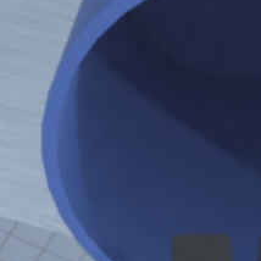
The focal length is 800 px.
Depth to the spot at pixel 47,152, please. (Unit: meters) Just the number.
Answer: 0.161
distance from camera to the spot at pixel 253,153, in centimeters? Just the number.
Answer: 23.3
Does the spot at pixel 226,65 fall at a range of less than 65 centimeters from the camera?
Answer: yes
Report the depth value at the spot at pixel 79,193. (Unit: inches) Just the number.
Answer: 6.9
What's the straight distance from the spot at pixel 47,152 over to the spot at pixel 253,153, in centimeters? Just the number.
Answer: 8.9
